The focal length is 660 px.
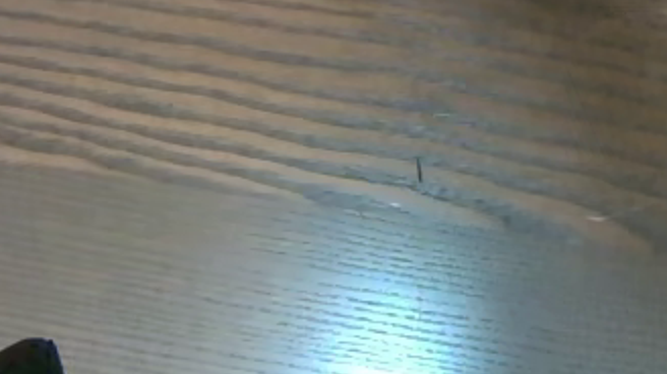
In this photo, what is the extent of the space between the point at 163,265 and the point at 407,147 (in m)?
0.111

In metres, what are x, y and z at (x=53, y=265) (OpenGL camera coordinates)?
(-0.113, -0.031, -0.294)

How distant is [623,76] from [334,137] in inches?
4.54

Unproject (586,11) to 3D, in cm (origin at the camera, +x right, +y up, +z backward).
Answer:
(9.6, 6.7, -23.7)

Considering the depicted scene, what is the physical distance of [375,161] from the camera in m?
0.262

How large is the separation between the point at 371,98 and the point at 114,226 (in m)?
0.117

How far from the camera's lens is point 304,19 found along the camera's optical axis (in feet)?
0.842

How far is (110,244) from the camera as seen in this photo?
0.945 ft

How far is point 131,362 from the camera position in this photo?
0.973 ft

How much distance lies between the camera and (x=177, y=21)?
0.265m

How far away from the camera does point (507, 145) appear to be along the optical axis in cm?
25.2

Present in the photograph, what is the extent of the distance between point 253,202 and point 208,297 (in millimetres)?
45

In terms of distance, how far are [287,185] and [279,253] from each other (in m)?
0.028

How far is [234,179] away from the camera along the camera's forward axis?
10.77 inches

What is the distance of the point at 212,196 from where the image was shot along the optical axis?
277 mm

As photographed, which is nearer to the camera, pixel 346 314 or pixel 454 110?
pixel 454 110

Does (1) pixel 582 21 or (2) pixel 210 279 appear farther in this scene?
(2) pixel 210 279

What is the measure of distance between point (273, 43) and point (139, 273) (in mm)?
110

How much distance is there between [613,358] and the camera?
0.261m

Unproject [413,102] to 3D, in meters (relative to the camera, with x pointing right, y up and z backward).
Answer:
(0.032, 0.033, -0.255)

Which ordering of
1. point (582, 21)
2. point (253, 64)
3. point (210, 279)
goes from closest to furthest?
point (582, 21), point (253, 64), point (210, 279)

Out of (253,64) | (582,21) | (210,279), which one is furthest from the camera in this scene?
(210,279)

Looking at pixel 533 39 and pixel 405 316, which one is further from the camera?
pixel 405 316
